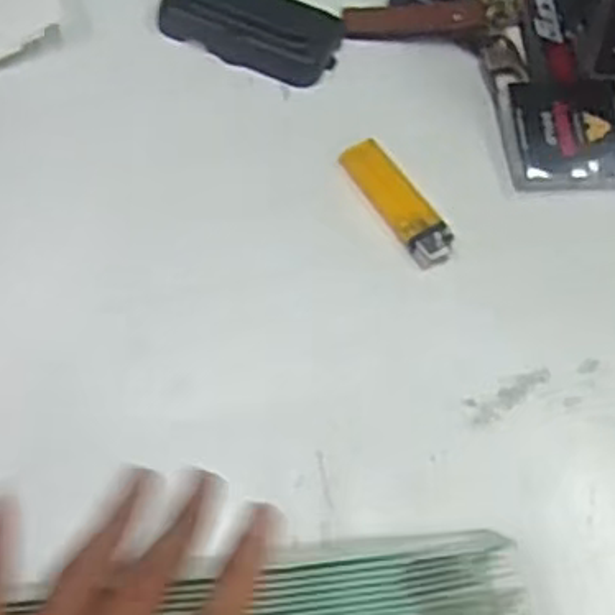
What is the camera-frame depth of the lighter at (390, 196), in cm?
51.1
